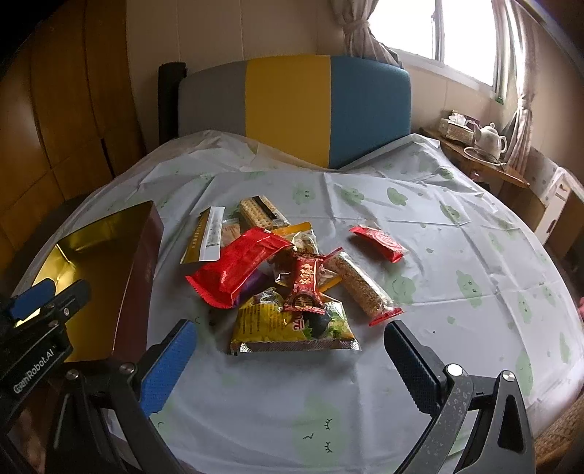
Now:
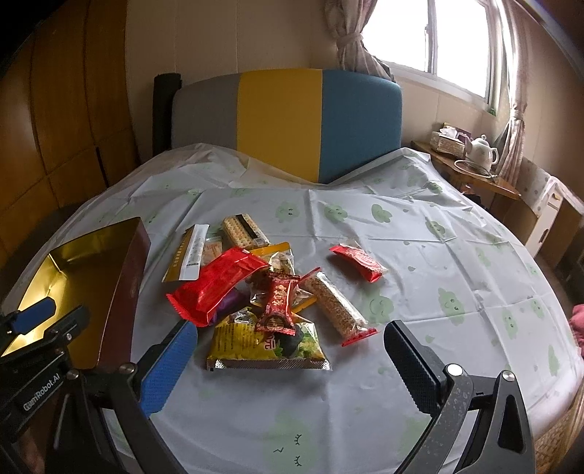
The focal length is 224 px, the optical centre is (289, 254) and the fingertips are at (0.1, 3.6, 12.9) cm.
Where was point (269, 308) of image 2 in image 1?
[297, 287]
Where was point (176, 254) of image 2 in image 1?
[194, 236]
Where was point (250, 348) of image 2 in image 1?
[278, 329]
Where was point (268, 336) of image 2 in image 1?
[296, 316]
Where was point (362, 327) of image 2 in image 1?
[388, 306]
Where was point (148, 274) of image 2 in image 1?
[162, 259]
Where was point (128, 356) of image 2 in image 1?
[143, 343]
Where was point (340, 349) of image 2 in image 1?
[368, 329]
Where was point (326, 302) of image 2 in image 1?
[351, 281]
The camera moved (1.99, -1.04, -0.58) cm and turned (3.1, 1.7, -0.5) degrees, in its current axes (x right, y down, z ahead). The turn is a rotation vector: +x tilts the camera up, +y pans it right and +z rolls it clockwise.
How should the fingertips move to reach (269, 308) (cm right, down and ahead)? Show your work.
In image 1: (297, 287)
Lens distortion: small
With the camera's turn undone = (297, 287) rotated by (-3.1, -1.7, 0.5) degrees = (290, 300)
Disparity in x = 290 - 269 = 21 px
Pixels from centre = 290 - 289 = 1 px
Depth = (focal length × move right - pixels from centre × move ahead) / disparity = (224 × 1.99 - 1 × (-0.58)) / 21 = (445.76 - (-0.58)) / 21 = 446.34 / 21 = 21.3 cm
Right of the camera ≈ -2.0 cm
Down from the camera ≈ 5.3 cm
From the fingertips = (right, down, depth) - fingertips = (-2.0, 5.3, 21.3) - (0.1, 3.6, 12.9) = (-2.1, 1.7, 8.4) cm
Is that point where the fingertips would close? no
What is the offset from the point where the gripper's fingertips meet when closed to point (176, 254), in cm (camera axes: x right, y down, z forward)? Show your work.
In image 1: (194, 236)
Lens distortion: too large to triangulate
Depth ≈ 26.4 cm
Right of the camera ≈ -14.6 cm
Down from the camera ≈ 0.1 cm
From the fingertips = (right, down, depth) - fingertips = (-14.6, 0.1, 26.4) - (0.1, 3.6, 12.9) = (-14.7, -3.5, 13.5) cm
Is that point where the fingertips would close? no
